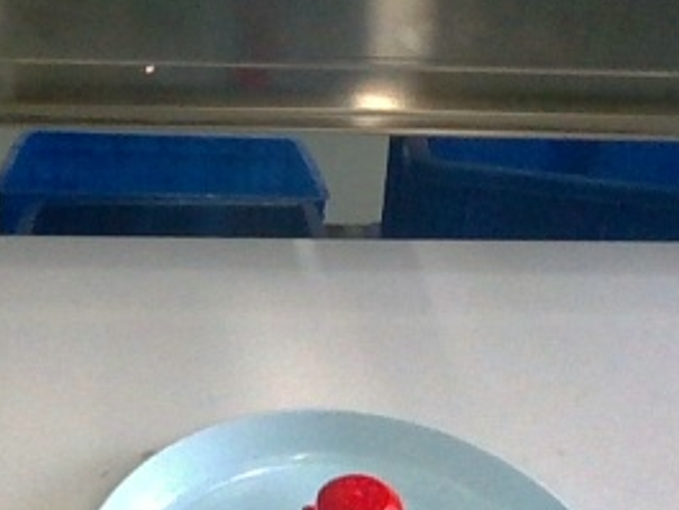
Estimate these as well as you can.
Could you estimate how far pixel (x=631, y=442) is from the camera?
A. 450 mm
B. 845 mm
A. 450 mm
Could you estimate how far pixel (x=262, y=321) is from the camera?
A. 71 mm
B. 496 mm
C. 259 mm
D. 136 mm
B. 496 mm
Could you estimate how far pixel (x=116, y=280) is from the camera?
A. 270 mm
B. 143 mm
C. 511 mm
C. 511 mm
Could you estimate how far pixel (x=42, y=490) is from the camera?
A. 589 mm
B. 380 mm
B. 380 mm
